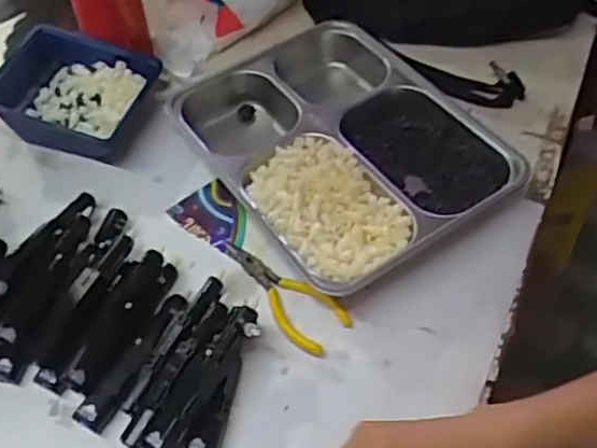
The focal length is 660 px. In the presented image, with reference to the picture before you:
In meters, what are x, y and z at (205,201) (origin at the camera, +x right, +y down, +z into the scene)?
(-0.081, -0.019, 0.577)

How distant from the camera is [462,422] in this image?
423 millimetres

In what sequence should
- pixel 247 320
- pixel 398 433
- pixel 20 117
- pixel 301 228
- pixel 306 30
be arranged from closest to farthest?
pixel 398 433
pixel 247 320
pixel 301 228
pixel 20 117
pixel 306 30

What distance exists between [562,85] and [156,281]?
17.78 inches

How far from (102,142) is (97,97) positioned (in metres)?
0.066

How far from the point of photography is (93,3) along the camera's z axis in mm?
594

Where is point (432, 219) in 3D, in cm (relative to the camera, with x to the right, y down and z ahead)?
(10.4, -0.4, 51.8)

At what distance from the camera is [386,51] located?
0.643m

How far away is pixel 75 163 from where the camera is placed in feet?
2.040

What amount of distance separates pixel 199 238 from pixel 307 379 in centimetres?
15.1

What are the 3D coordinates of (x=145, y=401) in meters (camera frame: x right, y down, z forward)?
(-0.108, 0.125, 0.468)

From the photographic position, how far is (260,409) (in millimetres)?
488

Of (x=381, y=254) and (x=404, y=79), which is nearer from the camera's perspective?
(x=381, y=254)

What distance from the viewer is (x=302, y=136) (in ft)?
1.904

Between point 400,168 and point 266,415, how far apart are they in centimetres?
24.8

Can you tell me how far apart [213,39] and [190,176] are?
0.573ft

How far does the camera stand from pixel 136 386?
0.477 m

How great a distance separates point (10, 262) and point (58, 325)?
0.064 meters

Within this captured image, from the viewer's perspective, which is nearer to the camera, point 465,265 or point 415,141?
point 465,265

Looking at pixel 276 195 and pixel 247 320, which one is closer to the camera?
pixel 247 320

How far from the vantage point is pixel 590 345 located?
1.248m

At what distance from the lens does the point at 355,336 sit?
50.9cm

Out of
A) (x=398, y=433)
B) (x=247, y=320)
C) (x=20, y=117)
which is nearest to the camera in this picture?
(x=398, y=433)
